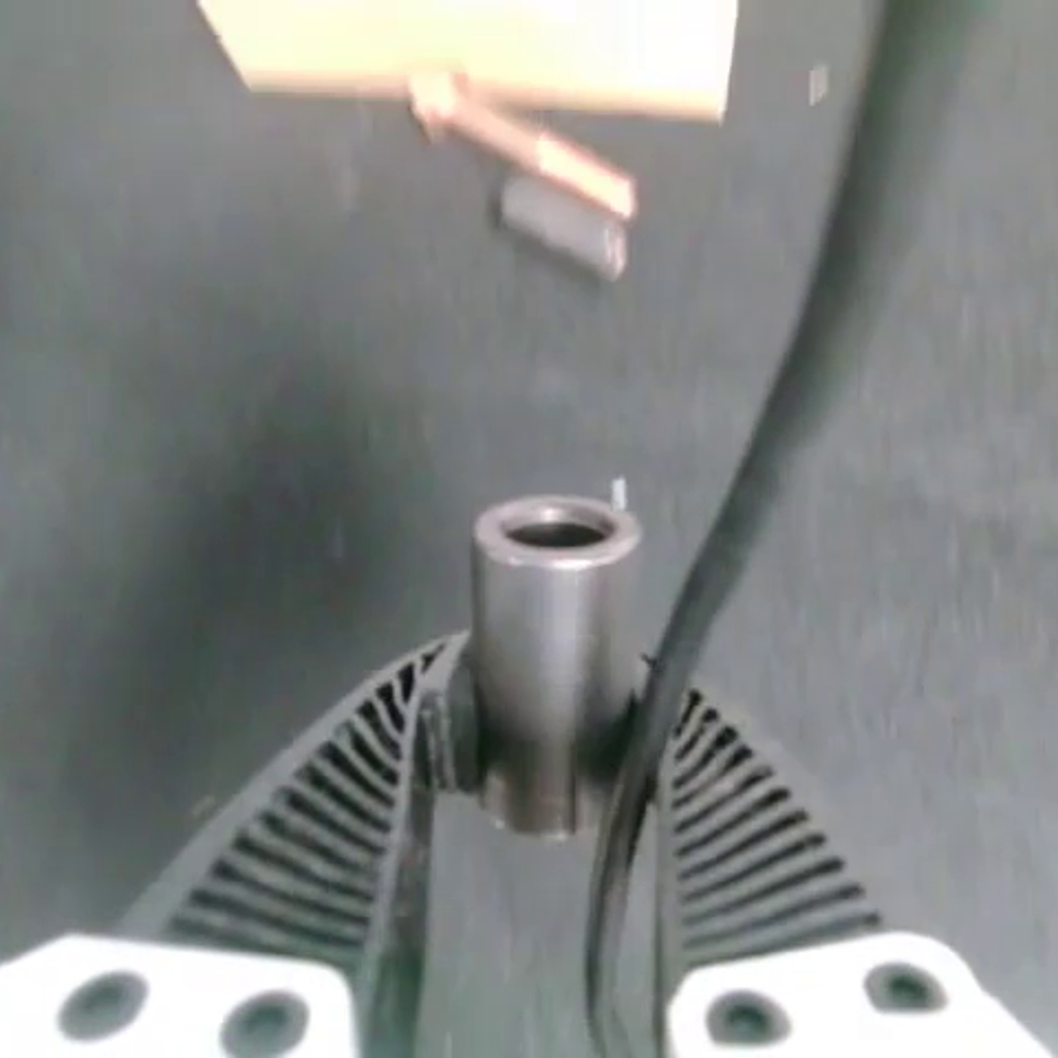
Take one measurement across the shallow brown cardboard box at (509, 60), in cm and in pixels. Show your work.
Physical span ~ 15.0 cm
Endpoints: (232, 60), (730, 60)
Apparent span = 730 - 232 = 498 px
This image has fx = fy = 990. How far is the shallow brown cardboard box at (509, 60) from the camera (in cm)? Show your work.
Distance = focal length * physical span / apparent span = 990 * 15.0 / 498 = 29.8 cm
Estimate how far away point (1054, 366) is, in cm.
25.9
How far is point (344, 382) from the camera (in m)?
0.274
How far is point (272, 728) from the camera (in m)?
0.246
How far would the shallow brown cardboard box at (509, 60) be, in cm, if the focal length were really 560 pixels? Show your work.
Distance = focal length * physical span / apparent span = 560 * 15.0 / 498 = 16.9 cm
